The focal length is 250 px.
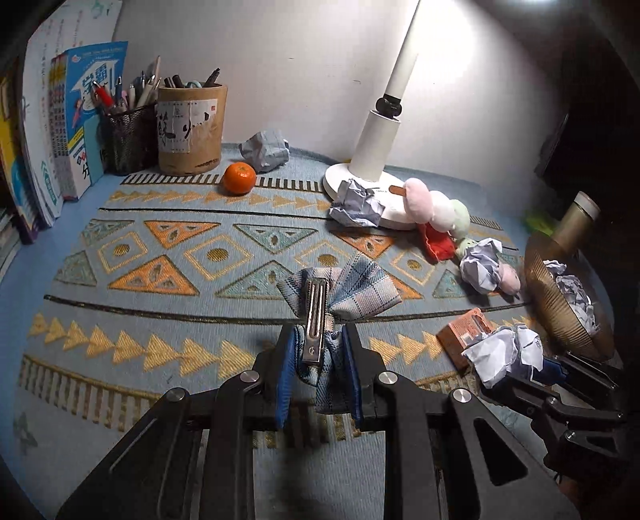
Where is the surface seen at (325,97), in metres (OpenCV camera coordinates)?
(0.013, -0.258, 0.312)

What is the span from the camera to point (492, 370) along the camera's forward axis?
0.112 meters

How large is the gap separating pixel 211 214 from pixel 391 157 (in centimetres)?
32.8

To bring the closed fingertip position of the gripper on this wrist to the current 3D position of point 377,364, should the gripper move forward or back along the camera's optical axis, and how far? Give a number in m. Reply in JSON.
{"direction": "back", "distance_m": 0.043}

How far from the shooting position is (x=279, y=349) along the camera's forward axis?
9.7 cm

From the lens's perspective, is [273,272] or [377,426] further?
[273,272]

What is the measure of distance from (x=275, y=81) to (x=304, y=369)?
14.53 inches

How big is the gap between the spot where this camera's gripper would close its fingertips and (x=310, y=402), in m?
0.050

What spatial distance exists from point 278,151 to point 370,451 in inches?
13.38

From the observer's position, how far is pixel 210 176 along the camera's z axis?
0.950ft

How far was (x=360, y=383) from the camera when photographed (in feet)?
0.248

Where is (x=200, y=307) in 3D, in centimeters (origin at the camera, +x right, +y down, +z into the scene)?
(-8.6, 3.0, 16.4)

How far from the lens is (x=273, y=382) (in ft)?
0.250

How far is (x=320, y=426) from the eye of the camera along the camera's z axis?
0.415 feet

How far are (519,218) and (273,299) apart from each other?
750 millimetres

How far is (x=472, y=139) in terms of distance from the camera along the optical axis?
374 millimetres

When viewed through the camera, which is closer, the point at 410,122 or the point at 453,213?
the point at 453,213

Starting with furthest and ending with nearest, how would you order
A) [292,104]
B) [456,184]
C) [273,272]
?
[456,184] > [292,104] > [273,272]

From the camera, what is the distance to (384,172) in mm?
382

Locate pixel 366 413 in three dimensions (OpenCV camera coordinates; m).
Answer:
(0.015, 0.045, 0.064)

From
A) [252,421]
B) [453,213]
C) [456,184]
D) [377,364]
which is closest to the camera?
[252,421]

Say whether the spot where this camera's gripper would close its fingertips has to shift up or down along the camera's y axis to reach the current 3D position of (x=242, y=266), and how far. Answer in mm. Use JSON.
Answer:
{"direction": "up", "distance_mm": 35}

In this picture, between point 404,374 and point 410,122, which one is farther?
point 410,122

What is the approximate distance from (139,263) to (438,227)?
309 mm

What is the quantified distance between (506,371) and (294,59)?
0.419 meters

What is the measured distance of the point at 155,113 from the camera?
0.238m

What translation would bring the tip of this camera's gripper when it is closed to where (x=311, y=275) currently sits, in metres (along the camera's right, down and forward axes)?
(-0.003, -0.030, 0.011)
